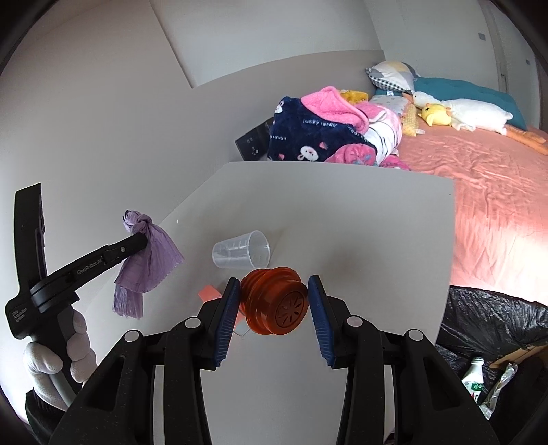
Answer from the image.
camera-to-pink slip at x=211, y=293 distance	21cm
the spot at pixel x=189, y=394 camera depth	4cm
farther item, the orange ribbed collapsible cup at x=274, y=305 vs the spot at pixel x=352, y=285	the spot at pixel x=352, y=285
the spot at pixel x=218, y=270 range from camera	25cm
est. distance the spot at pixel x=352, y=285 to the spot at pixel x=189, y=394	17cm
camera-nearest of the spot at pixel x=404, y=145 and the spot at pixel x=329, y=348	the spot at pixel x=329, y=348
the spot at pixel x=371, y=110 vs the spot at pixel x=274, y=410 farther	the spot at pixel x=371, y=110
